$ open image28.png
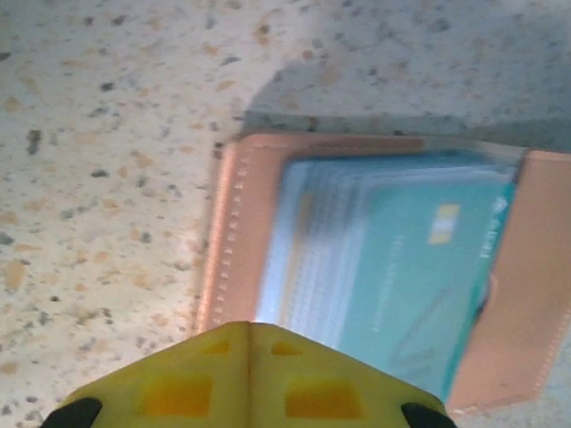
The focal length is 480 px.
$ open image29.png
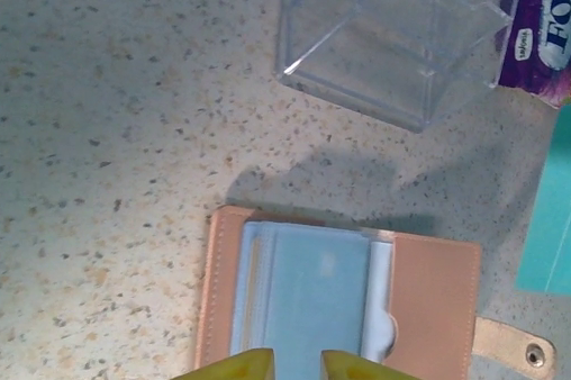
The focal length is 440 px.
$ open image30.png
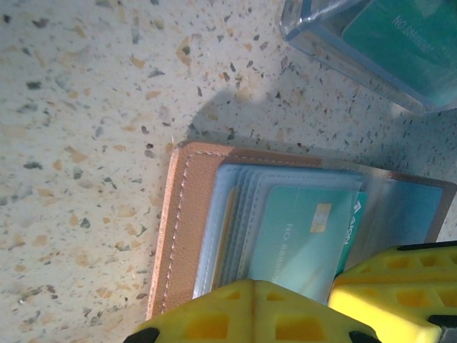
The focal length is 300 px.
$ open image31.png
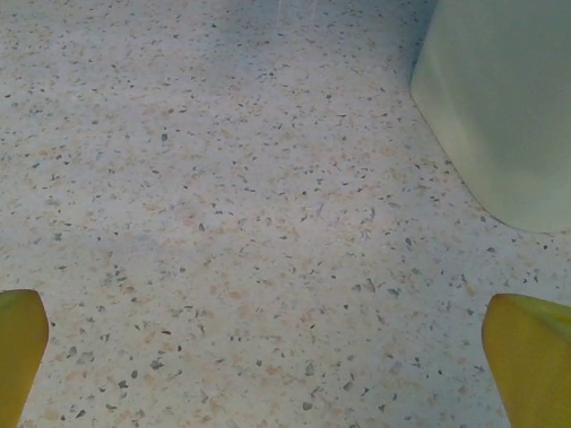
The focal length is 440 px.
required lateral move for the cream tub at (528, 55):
Right.
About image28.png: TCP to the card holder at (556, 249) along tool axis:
7 centimeters.
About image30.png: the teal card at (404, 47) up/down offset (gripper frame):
7 centimeters up.
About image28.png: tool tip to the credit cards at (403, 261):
5 centimeters.
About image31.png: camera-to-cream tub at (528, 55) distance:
16 centimeters.
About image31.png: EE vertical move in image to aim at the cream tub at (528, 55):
Up.
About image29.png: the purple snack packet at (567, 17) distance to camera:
31 centimeters.
